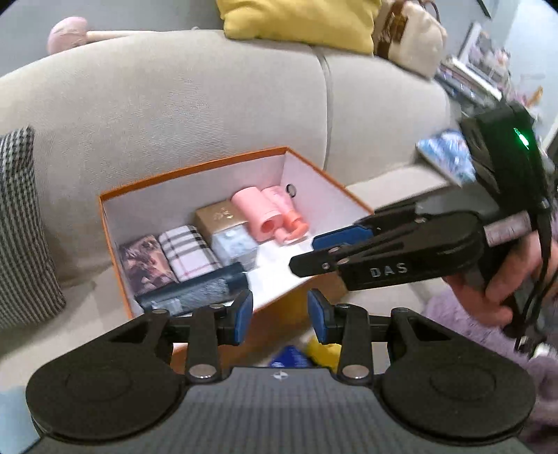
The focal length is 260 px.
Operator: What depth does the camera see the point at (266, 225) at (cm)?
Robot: The camera is 37.9 centimetres from the point at (266, 225).
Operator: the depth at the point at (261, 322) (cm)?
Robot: 21.1 centimetres, roughly.
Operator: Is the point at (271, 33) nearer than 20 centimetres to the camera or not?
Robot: No.
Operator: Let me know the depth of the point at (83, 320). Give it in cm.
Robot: Roughly 23.6 centimetres.
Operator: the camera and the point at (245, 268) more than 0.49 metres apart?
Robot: No.
